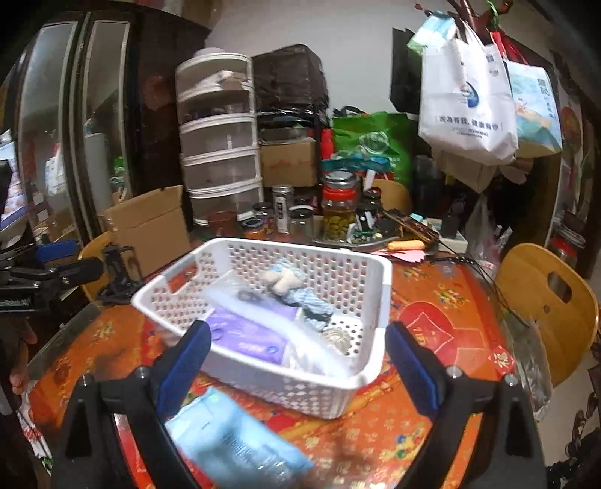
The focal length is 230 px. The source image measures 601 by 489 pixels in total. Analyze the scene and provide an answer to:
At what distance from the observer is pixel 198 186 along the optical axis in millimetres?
615

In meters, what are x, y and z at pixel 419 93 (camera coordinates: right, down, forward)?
(0.487, -0.663, 0.658)

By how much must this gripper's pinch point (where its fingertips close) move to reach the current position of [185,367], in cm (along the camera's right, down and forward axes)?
(-4.6, 0.7, -5.2)

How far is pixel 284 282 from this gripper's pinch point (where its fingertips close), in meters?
0.202

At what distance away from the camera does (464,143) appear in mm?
441

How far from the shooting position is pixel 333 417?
21.6cm

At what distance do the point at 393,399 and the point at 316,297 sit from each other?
204 mm

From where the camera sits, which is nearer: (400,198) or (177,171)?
(400,198)

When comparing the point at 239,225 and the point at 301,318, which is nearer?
the point at 301,318

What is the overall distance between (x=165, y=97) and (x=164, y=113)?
102 millimetres

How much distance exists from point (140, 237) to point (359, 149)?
914 mm

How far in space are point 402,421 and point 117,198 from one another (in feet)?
7.031

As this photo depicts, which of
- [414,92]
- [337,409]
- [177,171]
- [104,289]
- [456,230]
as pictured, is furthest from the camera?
[177,171]

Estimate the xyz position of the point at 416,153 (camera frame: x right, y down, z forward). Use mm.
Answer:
(577, -512, 937)

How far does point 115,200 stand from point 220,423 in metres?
1.975

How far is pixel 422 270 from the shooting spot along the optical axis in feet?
1.596

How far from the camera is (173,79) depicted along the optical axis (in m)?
0.876

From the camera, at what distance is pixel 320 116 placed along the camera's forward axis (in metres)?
0.923

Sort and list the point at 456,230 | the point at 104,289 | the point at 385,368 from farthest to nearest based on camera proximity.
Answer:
the point at 456,230 > the point at 104,289 > the point at 385,368

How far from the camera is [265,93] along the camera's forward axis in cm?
86.8

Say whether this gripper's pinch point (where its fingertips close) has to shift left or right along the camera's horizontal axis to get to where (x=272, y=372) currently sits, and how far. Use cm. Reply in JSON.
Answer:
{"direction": "left", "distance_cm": 2.1}

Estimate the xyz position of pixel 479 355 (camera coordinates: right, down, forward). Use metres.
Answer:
(0.293, 0.156, 0.261)

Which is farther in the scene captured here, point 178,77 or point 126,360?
point 178,77

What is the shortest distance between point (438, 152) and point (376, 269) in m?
0.598

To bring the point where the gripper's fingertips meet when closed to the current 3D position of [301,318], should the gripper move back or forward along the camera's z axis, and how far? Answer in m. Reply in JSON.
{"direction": "forward", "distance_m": 0.140}

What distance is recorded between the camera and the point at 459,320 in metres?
0.336

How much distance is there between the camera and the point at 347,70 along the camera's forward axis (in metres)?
0.982
